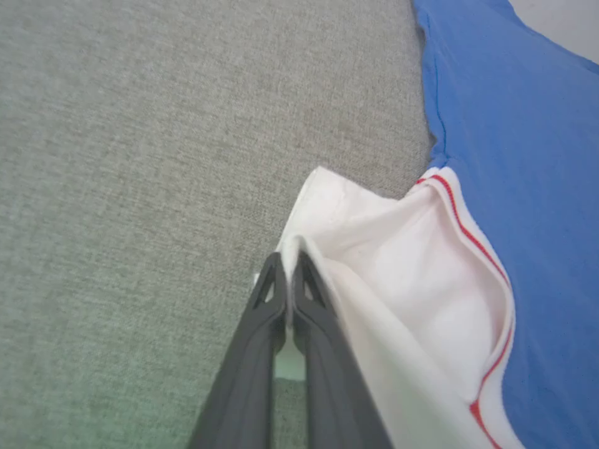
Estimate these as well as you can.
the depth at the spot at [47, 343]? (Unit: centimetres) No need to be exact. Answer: 8 centimetres
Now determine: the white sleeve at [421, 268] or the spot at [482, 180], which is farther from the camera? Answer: The spot at [482, 180]
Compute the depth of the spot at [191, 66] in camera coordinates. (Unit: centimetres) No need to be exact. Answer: 13 centimetres
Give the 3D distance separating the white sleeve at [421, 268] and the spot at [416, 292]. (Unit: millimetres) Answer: 10 millimetres
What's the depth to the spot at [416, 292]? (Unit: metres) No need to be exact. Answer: 0.11 metres
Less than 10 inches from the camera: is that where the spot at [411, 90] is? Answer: Yes
